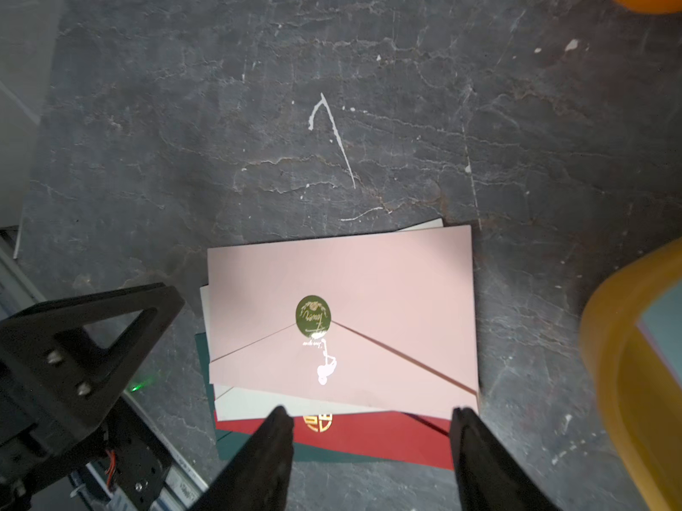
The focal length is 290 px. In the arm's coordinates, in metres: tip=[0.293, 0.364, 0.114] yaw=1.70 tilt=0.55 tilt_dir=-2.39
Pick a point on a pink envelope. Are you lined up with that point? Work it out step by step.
Pink envelope: at (358, 274)
Spot straight below the gripper: (428, 336)
Error right in the picture: about -0.049 m
Error up in the picture: about 0.037 m
Picture right, in the arm's axes = (cos(yaw), sin(yaw)) = (cos(1.70), sin(1.70)) = (-0.129, 0.992)
Picture up, in the arm's axes = (-sin(yaw), cos(yaw)) = (-0.992, -0.129)
Move = error right * picture right + error up * picture up = -0.049 * (-0.129, 0.992) + 0.037 * (-0.992, -0.129) = (-0.030, -0.053) m
Goal = tip + move = (0.293, 0.364) + (-0.030, -0.053) = (0.263, 0.311) m
Length of the move = sqrt((-0.030)^2 + (-0.053)^2) = 0.061 m
Lined up (within 0.02 m)? 0.061 >= 0.02, so no
